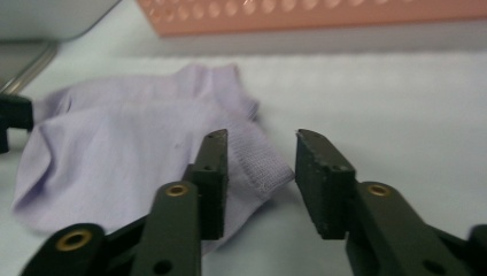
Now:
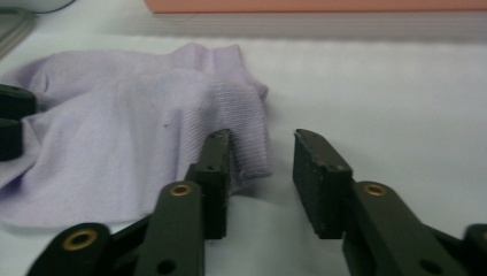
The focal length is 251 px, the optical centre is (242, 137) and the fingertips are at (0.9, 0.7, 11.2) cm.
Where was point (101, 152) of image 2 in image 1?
[109, 163]
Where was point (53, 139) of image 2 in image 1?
[70, 151]
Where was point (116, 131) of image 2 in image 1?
[125, 146]
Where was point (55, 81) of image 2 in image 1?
[76, 102]
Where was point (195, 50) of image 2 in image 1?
[196, 70]
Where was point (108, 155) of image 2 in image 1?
[115, 166]
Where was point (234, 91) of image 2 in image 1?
[229, 106]
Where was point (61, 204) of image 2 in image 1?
[77, 210]
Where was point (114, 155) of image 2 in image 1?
[120, 167]
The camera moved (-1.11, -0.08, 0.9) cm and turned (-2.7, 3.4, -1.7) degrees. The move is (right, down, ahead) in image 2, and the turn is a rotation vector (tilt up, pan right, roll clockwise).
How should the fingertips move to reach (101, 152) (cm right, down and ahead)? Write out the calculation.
In image 1: (109, 163)
Lens distortion: small
Without the rotation = (109, 163) rotated by (2.7, -3.4, 1.7) degrees = (89, 147)
Disparity in x = 89 - 101 = -12 px
Pixels from centre = 89 - 242 = -153 px
Depth = (focal length · move right - pixels from centre · move ahead) / disparity = (251 · (-1.11) - (-153) · 0.9) / (-12) = (-278.61 - (-137.7)) / (-12) = -140.91 / (-12) = 11.7 cm
Right of the camera = (x - centre x) · depth / focal length = (101 - 242) · 11.7 / 251 = -6.6 cm
Down from the camera = (y - centre y) · depth / focal length = (152 - 137) · 11.7 / 251 = 0.7 cm
Offset = (right, down, depth) - fingertips = (-6.6, 0.7, 11.7) - (0.9, 0.7, 11.2) = (-7.5, 0.0, 0.5) cm
Between the fingers? no
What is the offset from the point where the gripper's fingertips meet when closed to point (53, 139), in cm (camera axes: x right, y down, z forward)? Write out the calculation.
In image 1: (70, 151)
Lens distortion: small
Without the rotation = (70, 151) rotated by (2.7, -3.4, 1.7) degrees = (47, 134)
Disparity in x = 47 - 53 = -6 px, too small to triangulate
Depth by eye ≈ 13.4 cm
Right of the camera ≈ -10.3 cm
Down from the camera ≈ 0.1 cm
Offset = (right, down, depth) - fingertips = (-10.3, 0.1, 13.4) - (0.9, 0.7, 11.2) = (-11.2, -0.6, 2.2) cm
Between the fingers? no
